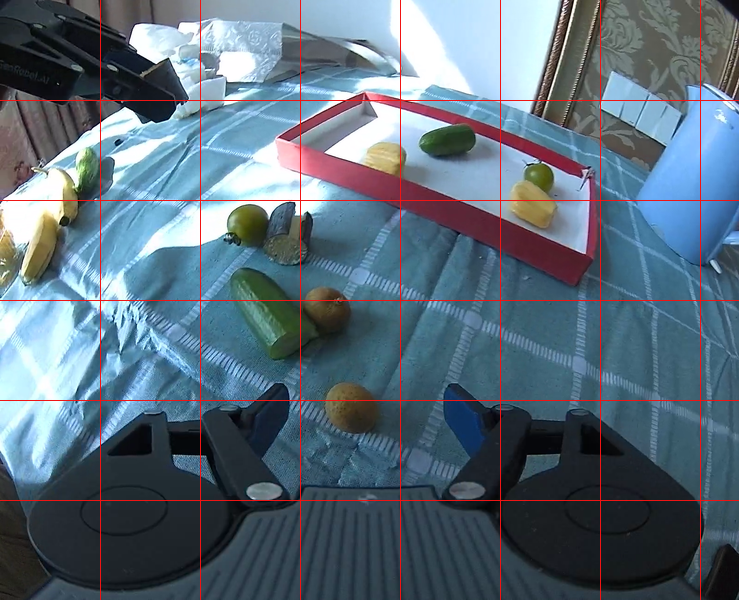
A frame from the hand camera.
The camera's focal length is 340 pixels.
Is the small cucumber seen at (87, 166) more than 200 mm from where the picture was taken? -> Yep
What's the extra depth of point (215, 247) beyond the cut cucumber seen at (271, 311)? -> Roughly 65 mm
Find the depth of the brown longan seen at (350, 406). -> Roughly 175 mm
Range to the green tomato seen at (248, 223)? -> Roughly 247 mm
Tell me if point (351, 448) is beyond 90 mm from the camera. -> Yep
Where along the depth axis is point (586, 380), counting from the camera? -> Roughly 211 mm
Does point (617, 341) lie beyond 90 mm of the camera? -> Yep
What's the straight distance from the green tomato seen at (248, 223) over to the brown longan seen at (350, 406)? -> Roughly 159 mm
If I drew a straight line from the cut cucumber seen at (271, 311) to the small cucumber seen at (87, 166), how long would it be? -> Roughly 372 mm
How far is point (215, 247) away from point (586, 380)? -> Roughly 307 mm
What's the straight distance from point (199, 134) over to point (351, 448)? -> Roughly 434 mm
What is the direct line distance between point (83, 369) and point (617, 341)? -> Roughly 420 mm
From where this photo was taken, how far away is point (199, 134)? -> Roughly 387 mm
